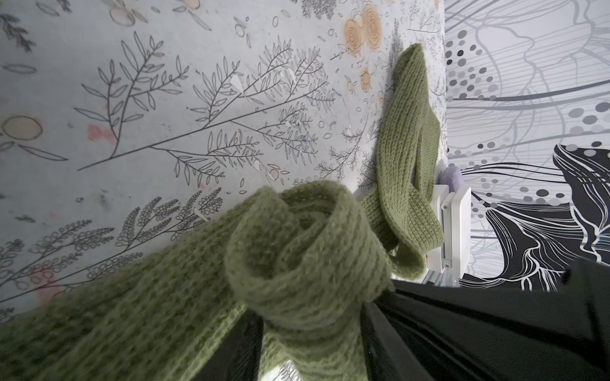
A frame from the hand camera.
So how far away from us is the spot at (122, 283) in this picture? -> Somewhere near 9.2 cm.
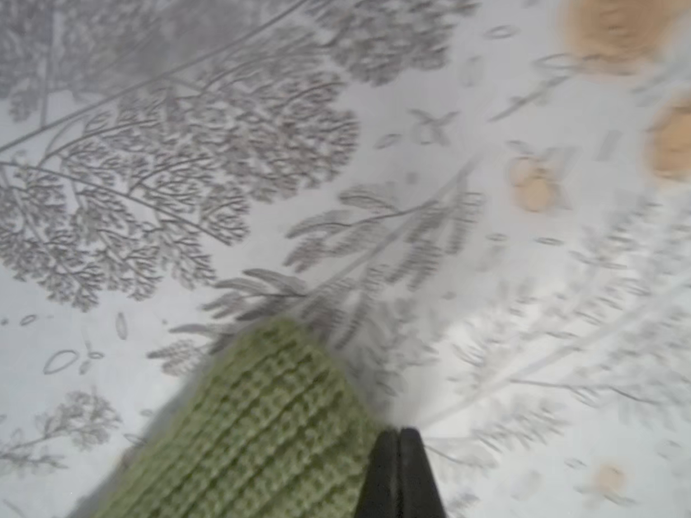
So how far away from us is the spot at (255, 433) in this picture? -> Somewhere near 11.8 cm.
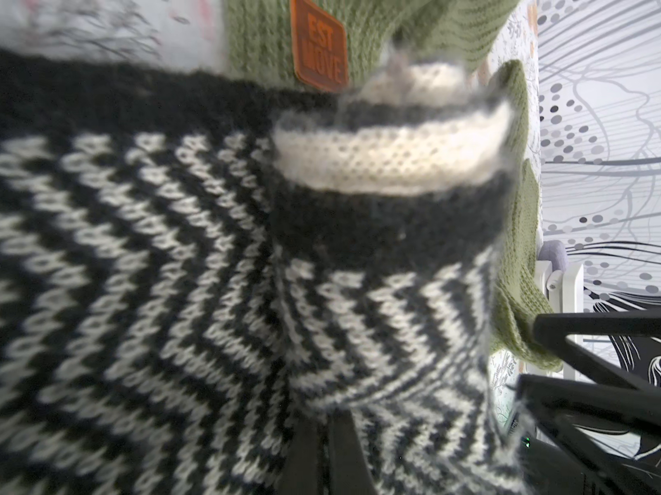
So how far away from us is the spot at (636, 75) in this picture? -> Somewhere near 43.8 cm.
